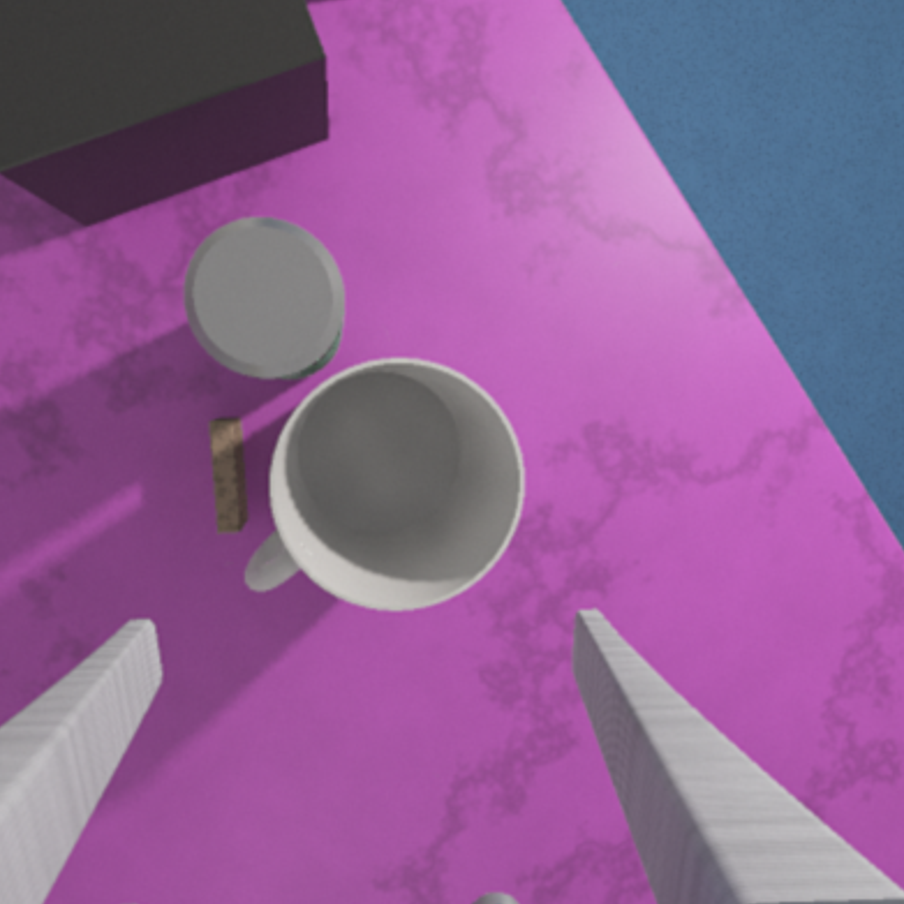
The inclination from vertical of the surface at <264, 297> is 90 deg.
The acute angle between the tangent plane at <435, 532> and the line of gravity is 1 deg.
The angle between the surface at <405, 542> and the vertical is 2 deg.
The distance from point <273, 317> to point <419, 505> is 17 centimetres.
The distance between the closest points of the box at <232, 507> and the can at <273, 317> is 3 centimetres.
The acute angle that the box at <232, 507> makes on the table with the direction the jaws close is 89 deg.
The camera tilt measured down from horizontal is 78 deg.
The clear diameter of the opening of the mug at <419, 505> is 9 centimetres.
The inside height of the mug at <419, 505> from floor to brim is 11 centimetres.
